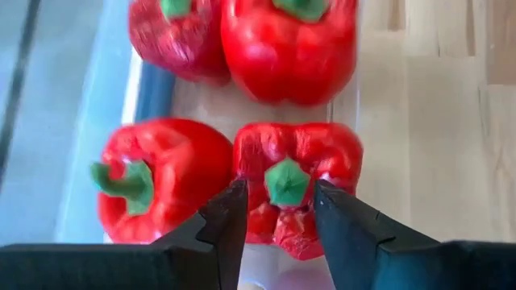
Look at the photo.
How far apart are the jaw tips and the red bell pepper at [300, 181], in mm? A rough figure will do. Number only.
9
